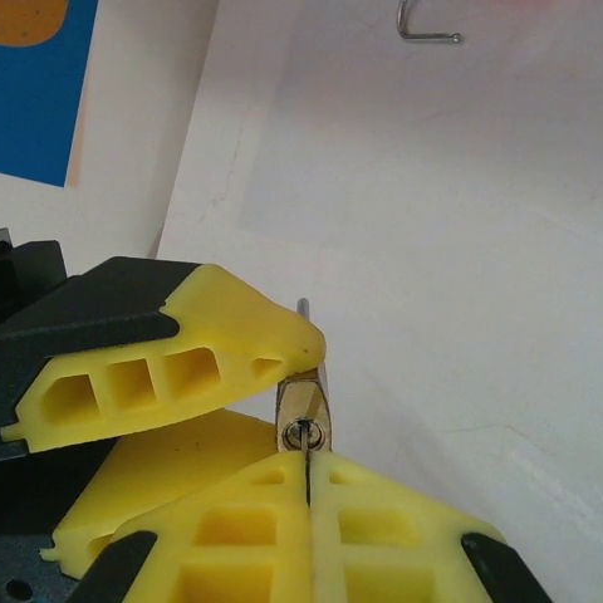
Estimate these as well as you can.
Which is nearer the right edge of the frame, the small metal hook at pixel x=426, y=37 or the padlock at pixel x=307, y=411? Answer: the small metal hook
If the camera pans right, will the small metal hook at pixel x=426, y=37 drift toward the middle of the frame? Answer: yes
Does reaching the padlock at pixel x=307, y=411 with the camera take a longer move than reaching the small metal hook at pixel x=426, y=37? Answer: no
